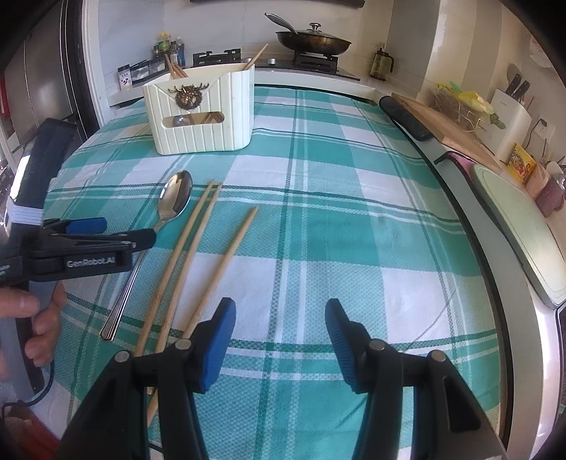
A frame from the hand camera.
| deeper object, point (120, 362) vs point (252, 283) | point (252, 283) |
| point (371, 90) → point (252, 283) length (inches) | 29 |
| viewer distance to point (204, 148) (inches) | 12 |
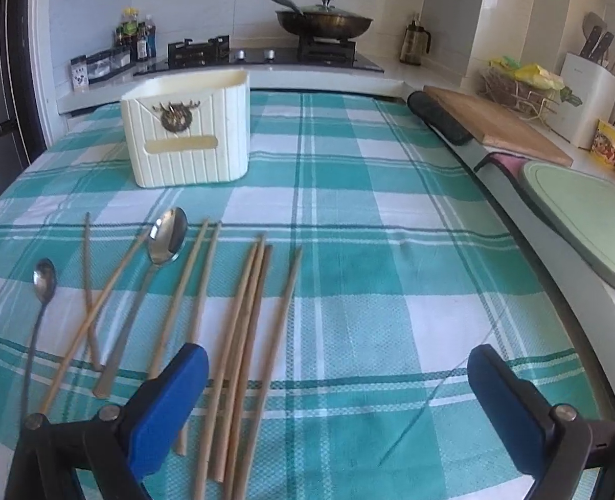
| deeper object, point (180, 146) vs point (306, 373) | point (180, 146) |
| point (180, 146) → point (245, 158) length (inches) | 3 |
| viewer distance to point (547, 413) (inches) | 2 |
